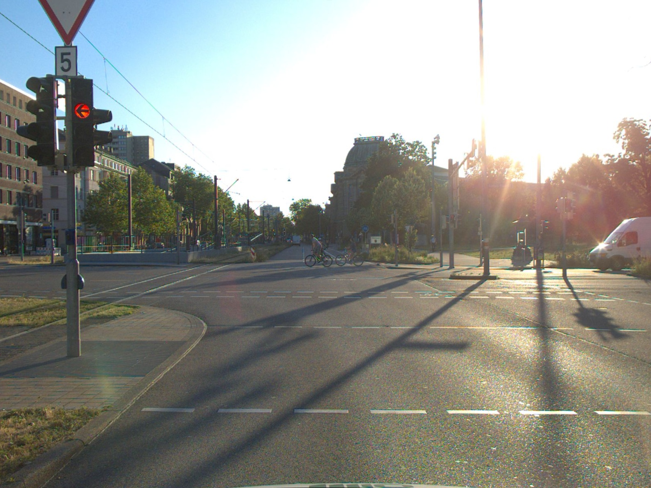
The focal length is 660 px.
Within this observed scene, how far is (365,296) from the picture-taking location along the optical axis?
59.9 feet

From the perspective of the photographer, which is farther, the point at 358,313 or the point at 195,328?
the point at 358,313

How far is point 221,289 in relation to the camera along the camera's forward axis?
2092cm

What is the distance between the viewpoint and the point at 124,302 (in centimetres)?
1693

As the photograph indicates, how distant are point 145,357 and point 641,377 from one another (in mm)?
6104

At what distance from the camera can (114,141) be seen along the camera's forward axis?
28.7 feet

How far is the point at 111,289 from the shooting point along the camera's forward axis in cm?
2176

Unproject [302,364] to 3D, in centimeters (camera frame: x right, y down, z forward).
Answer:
(-29, 143, 817)

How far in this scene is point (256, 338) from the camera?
34.7 ft

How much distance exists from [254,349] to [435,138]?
219ft

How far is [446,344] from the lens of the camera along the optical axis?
32.4 feet

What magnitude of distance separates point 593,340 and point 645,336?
1262 mm

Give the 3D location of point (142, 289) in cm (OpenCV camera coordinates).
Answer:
(-596, 142, 2143)

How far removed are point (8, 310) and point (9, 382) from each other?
8550 mm

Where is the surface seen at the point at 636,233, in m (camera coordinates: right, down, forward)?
(16.66, -0.55, 35.18)

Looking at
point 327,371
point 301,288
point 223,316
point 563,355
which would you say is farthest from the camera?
point 301,288

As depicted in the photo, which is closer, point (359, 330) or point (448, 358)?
point (448, 358)

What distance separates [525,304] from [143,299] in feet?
32.4

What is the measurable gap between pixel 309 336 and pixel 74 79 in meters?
5.09

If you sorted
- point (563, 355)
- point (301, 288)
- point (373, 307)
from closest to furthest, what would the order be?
point (563, 355) → point (373, 307) → point (301, 288)

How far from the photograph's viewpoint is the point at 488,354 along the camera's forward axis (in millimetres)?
9028

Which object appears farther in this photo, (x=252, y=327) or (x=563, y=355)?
(x=252, y=327)

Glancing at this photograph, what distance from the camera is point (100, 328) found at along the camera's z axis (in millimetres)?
11466
